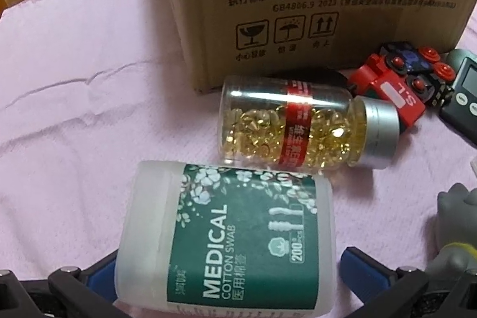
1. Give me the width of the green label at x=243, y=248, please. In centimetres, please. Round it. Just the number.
5
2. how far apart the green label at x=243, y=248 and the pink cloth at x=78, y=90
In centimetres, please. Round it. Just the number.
18
